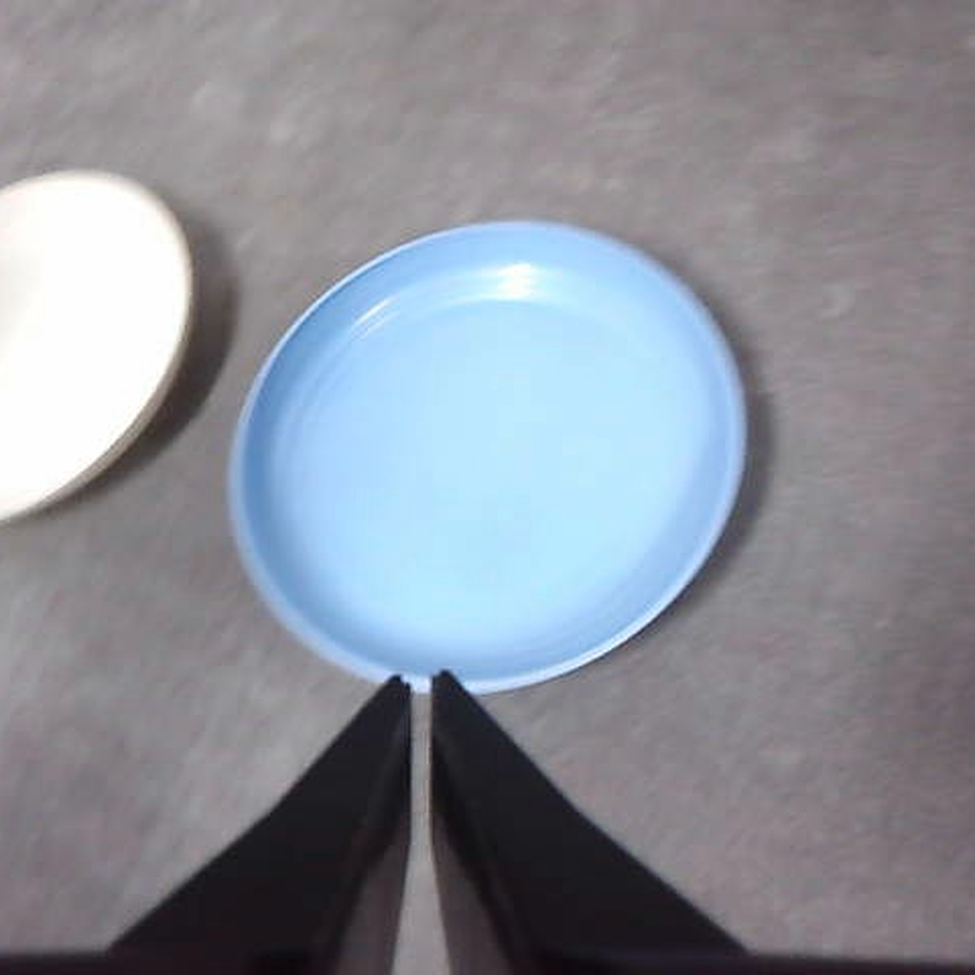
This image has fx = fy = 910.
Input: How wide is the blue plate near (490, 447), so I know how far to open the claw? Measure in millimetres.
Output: 199 millimetres
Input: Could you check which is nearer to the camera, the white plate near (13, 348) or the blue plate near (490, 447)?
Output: the blue plate
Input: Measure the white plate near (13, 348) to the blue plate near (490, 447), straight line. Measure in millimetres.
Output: 267 millimetres
